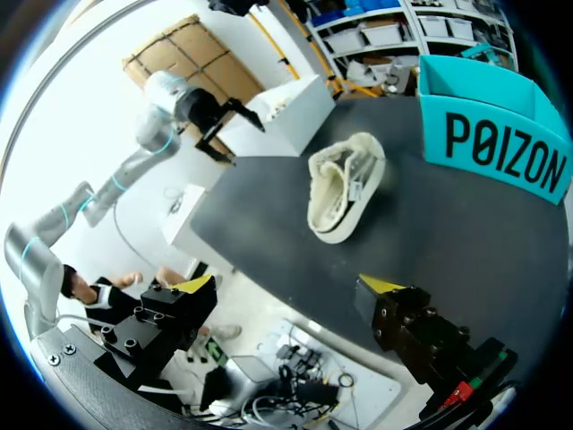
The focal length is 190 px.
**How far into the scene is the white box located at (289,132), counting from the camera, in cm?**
about 50.3 centimetres

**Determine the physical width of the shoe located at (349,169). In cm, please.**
about 13.5 centimetres

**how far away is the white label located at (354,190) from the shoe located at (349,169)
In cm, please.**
about 4.4 centimetres

